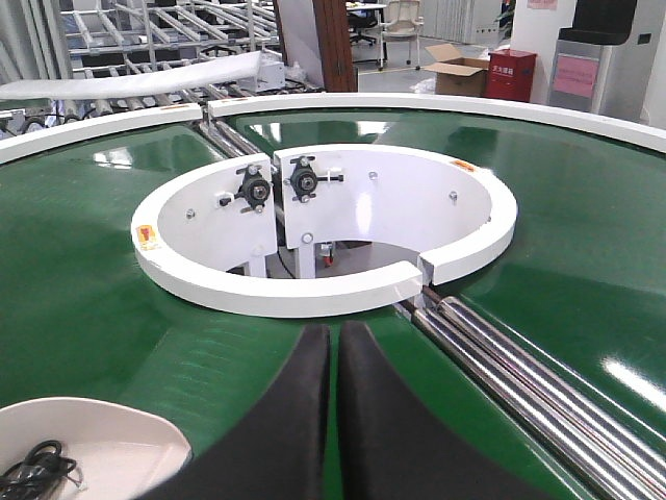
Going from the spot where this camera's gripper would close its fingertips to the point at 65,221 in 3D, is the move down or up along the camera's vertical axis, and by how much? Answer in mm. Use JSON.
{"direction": "up", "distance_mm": 54}

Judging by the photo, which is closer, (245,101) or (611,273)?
(611,273)

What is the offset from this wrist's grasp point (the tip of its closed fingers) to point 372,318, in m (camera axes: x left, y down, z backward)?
(-0.049, 0.074, -0.521)

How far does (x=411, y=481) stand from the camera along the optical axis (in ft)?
0.199

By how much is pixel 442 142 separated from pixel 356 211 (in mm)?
311

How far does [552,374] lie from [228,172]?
0.707 metres

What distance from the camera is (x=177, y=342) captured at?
60.5 cm

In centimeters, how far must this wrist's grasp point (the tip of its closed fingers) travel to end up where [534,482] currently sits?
39.6

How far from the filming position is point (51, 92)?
1.892 m

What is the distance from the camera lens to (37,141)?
1.246m

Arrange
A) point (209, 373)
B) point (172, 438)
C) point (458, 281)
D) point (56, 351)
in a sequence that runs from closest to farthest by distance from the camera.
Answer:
point (172, 438) → point (209, 373) → point (56, 351) → point (458, 281)

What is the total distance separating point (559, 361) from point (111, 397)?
0.476 m

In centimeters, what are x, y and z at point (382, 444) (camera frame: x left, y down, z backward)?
(-0.7, 2.8, -7.0)

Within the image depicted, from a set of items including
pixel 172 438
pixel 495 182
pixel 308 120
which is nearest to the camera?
pixel 172 438

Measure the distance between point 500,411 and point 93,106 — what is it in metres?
1.844

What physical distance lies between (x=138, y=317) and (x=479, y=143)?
36.56 inches

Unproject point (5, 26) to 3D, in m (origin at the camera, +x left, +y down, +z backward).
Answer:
(1.359, -0.868, -2.155)

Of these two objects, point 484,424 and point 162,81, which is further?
point 162,81

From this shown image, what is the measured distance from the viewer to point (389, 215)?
114.4 cm

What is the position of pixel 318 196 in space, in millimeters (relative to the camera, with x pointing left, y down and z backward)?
(30, -86, -1152)

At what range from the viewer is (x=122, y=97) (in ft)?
6.225

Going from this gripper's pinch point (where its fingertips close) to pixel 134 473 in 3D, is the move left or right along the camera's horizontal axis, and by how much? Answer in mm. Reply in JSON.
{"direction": "left", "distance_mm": 170}

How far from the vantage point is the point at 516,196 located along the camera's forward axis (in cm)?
98.0

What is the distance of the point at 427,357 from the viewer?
22.58 inches

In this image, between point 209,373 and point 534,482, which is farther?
point 209,373

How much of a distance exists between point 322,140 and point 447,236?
0.467m

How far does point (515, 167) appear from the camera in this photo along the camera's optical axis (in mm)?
1121
